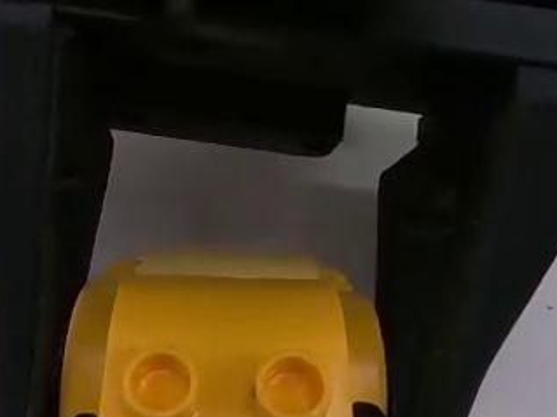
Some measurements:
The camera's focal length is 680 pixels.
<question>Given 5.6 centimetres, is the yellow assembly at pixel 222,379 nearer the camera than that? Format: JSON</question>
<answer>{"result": false}</answer>
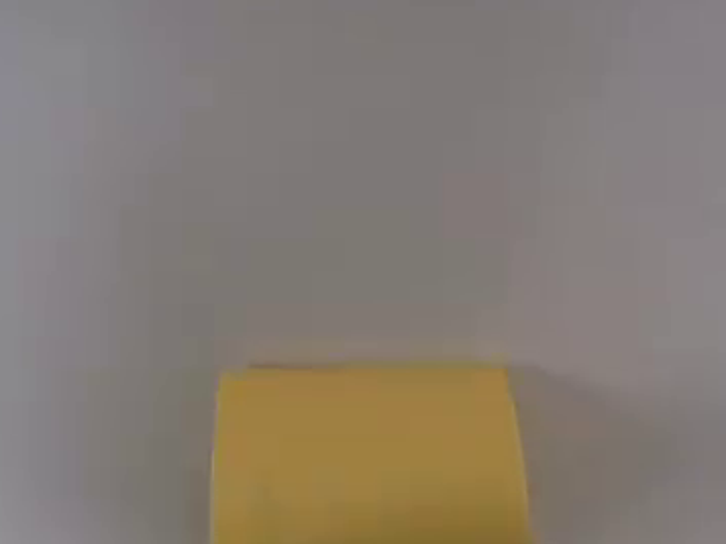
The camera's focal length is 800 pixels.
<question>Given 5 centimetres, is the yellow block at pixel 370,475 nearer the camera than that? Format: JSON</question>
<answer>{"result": false}</answer>
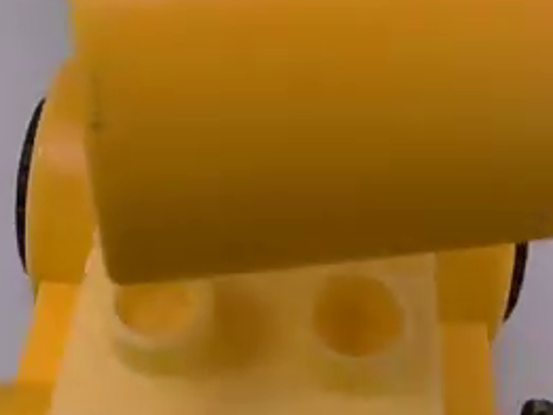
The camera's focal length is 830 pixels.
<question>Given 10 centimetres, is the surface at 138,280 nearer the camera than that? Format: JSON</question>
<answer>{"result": true}</answer>
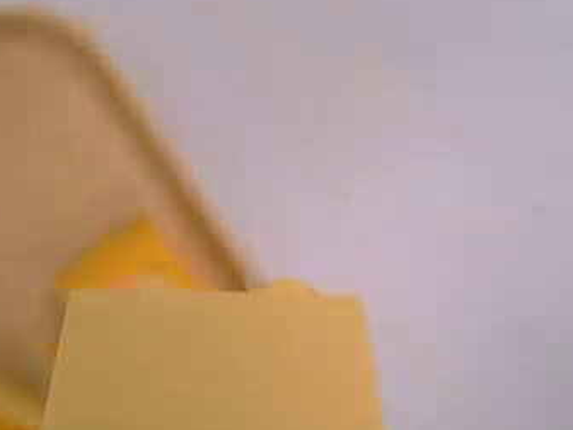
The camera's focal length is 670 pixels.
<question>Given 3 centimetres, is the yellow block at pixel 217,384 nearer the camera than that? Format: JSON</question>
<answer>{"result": false}</answer>
